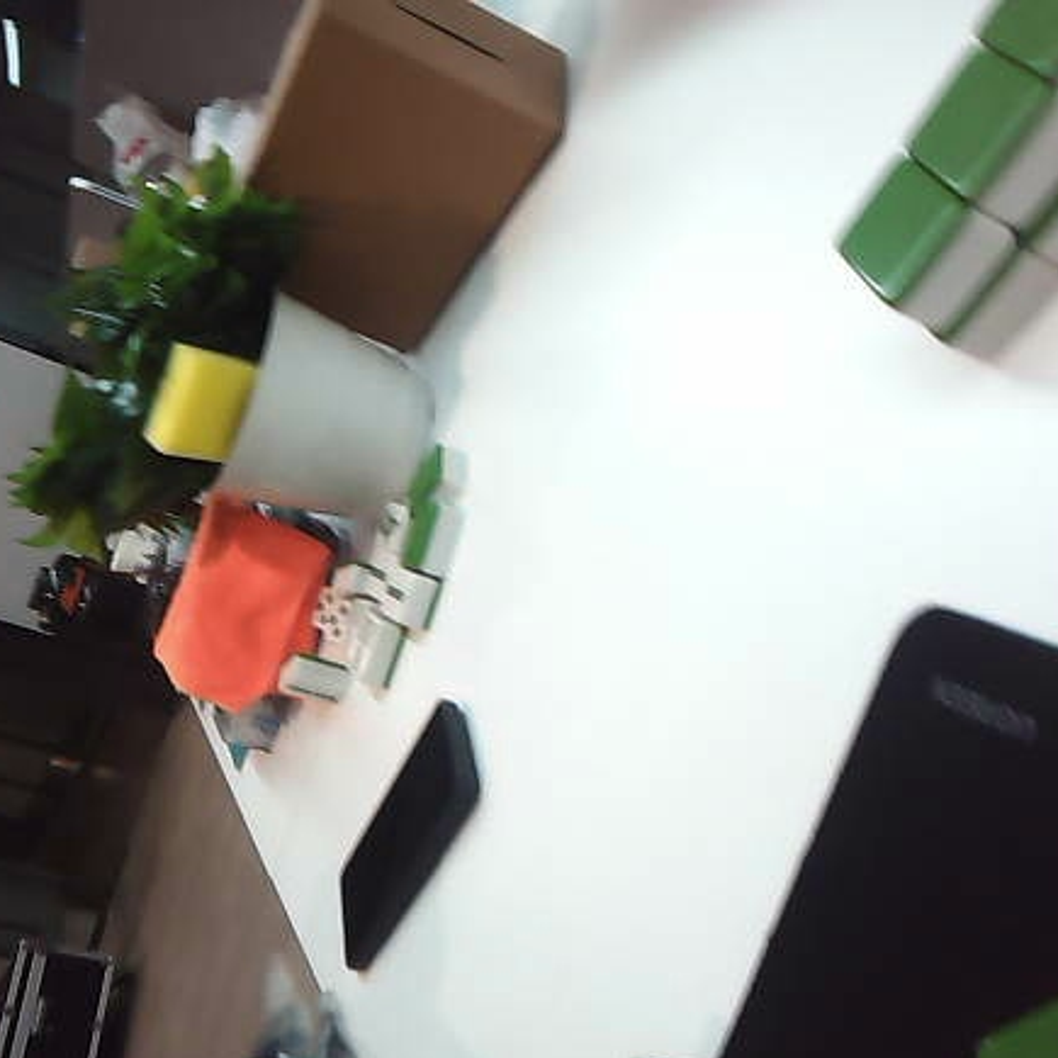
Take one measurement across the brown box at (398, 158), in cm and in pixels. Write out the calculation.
Physical size ≈ 17.9 cm
Edge pixels: (271, 95), (506, 213)
Size in pixels = √((506 - 271)² + (213 - 95)²) = 263 px
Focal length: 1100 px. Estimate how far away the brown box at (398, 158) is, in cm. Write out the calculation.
Distance = focal length · physical size / size in pixels = 1100 · 17.9 / 263 = 74.9 cm
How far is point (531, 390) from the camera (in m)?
0.66
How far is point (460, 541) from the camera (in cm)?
69.4
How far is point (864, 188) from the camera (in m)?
0.42
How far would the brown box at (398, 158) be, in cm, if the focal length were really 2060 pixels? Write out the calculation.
Distance = focal length · physical size / size in pixels = 2060 · 17.9 / 263 = 140.2 cm
